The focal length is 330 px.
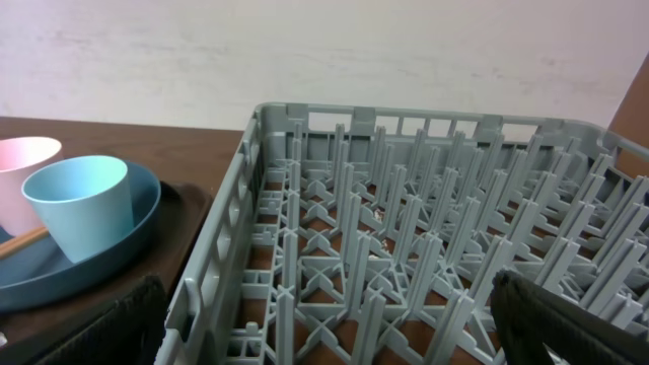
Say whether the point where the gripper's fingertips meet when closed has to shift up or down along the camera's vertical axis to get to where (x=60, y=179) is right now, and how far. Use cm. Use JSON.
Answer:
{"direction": "up", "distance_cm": 3.6}

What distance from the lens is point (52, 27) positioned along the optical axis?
52.4 centimetres

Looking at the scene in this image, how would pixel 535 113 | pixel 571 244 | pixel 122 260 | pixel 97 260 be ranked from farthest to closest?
1. pixel 535 113
2. pixel 122 260
3. pixel 97 260
4. pixel 571 244

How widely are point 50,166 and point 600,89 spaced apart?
0.792 m

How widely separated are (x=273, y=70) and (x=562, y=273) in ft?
1.590

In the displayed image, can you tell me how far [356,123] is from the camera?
323 mm

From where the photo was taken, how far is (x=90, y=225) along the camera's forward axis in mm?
275

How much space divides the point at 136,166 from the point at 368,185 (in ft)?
0.859

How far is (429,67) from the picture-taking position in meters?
0.552

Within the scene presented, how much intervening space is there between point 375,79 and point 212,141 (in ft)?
0.983

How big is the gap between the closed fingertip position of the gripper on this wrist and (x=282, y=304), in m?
0.055

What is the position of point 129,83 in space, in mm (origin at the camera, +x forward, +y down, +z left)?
(569, -170, 335)

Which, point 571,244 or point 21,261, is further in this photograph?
point 21,261

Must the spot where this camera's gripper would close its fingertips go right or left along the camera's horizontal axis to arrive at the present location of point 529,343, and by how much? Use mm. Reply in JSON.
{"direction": "right", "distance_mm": 52}

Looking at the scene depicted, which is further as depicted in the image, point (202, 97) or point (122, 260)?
point (202, 97)

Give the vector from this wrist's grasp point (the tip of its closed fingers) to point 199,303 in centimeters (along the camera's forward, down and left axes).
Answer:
(4.2, 1.6, 5.1)

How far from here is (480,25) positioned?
51.8cm

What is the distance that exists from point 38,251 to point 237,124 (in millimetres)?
359

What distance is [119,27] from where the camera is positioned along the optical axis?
52.4 cm

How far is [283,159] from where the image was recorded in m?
0.331

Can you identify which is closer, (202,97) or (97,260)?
(97,260)

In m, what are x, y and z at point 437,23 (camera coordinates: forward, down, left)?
(0.518, -0.249, -0.184)

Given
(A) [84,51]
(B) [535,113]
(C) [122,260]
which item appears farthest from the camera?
(B) [535,113]

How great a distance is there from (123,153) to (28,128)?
212mm

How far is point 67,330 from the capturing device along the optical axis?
63 mm

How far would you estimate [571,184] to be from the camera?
0.358 m

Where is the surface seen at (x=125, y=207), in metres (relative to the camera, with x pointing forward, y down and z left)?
(0.297, 0.024, 0.178)
